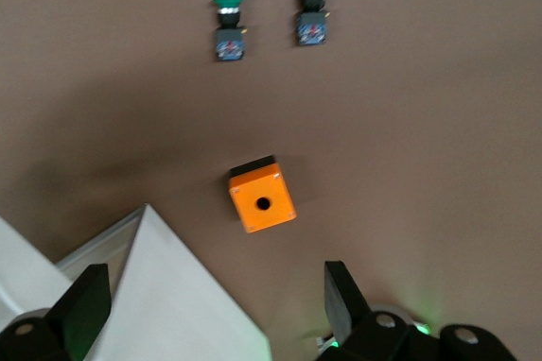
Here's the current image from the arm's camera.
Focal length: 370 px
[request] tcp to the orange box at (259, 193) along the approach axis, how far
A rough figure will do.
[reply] around 33 cm
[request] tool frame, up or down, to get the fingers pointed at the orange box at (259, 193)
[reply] down
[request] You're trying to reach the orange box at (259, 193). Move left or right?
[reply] right
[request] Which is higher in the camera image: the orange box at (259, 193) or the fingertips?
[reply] the orange box at (259, 193)
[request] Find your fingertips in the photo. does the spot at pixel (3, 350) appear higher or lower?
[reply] lower
